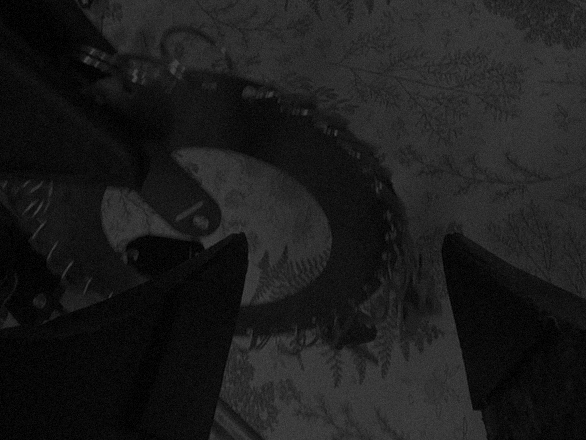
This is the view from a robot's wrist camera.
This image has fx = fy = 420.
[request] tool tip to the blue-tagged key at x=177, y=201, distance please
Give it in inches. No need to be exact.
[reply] Roughly 2 inches.
